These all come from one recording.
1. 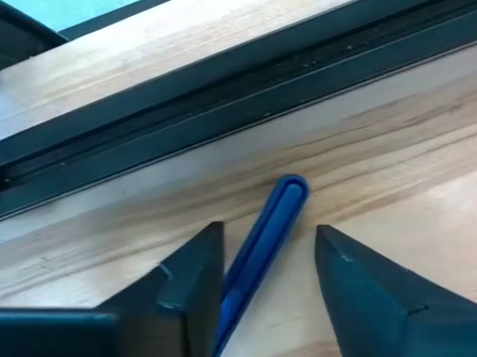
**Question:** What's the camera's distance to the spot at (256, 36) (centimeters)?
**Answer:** 8.6 cm.

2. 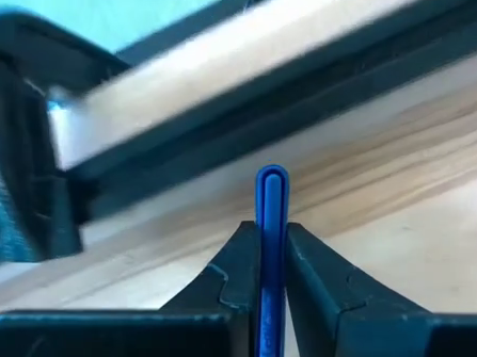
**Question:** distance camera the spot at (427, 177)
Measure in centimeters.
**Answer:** 11.0 cm.

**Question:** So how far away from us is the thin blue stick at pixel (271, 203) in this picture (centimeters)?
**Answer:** 10.3 cm.

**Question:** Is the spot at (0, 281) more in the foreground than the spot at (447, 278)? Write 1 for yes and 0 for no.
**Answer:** 0

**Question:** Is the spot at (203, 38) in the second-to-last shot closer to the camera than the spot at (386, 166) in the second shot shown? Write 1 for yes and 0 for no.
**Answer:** 1

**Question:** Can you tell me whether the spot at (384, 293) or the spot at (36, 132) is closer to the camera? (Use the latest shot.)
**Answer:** The spot at (384, 293).

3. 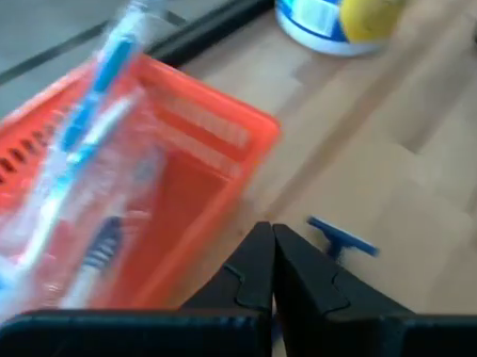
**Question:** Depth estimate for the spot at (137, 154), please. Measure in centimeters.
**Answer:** 19.0 cm.

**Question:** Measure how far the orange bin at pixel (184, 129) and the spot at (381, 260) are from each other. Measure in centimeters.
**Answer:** 13.9 cm.

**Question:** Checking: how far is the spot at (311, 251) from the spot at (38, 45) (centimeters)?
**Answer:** 224.6 cm.

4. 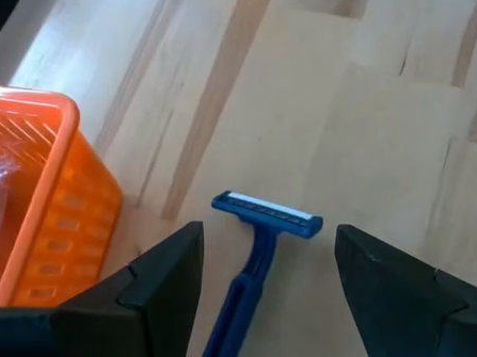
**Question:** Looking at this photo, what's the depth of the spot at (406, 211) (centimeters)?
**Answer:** 12.8 cm.

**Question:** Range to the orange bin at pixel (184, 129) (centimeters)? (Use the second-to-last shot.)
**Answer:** 20.7 cm.

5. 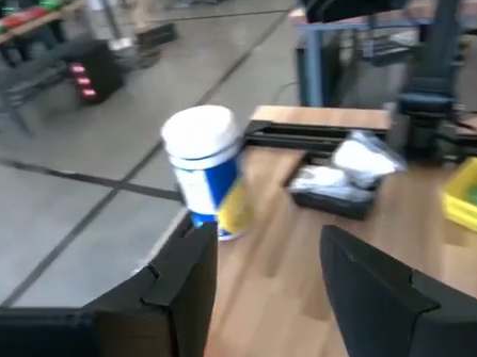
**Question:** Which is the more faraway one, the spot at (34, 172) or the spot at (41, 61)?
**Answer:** The spot at (41, 61).

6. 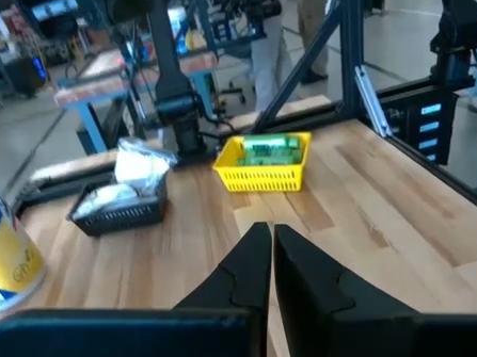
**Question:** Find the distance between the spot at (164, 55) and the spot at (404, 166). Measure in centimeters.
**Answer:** 48.9 cm.

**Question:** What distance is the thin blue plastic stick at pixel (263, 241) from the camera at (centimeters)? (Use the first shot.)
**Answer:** 10.2 cm.

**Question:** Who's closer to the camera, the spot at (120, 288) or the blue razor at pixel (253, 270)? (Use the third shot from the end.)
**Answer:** The spot at (120, 288).

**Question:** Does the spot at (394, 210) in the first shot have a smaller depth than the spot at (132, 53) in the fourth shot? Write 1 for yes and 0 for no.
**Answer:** 1

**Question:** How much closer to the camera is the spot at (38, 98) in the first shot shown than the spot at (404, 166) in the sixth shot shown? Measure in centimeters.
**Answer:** 49.4 cm.

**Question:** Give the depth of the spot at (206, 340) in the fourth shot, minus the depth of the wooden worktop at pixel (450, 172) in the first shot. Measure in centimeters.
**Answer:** 2.5 cm.

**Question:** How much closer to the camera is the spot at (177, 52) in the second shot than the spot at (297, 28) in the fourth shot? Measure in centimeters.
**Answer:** 5.1 cm.

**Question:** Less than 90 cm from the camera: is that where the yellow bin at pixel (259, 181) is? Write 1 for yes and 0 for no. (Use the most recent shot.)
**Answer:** 1

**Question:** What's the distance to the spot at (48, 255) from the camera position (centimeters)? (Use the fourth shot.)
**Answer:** 10.9 cm.

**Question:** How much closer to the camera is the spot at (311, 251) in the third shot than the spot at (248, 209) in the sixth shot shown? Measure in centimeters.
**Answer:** 49.3 cm.

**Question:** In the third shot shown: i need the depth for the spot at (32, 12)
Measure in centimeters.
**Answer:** 207.6 cm.

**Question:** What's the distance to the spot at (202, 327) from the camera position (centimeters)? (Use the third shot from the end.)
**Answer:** 12.7 cm.

